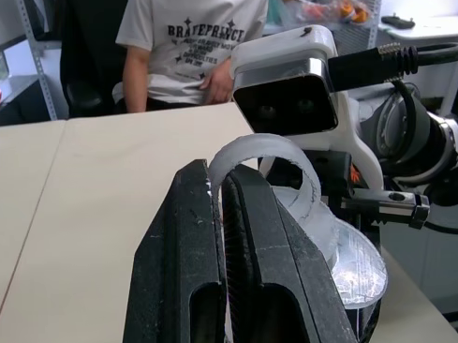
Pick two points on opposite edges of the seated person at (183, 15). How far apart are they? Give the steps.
Physical size ≈ 45.9 cm
Edge pixels: (123, 15), (266, 15)
Apparent size = 266 − 123 = 143 px
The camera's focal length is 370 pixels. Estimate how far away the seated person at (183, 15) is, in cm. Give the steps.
Distance from the camera = focal length × physical size / apparent size = 370 × 45.9 / 143 = 118.8 cm
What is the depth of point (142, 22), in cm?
109.8
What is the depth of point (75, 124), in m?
0.689
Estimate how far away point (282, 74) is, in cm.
15.0
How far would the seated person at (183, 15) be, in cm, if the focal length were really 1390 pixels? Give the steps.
Distance from the camera = focal length × physical size / apparent size = 1390 × 45.9 / 143 = 446.2 cm
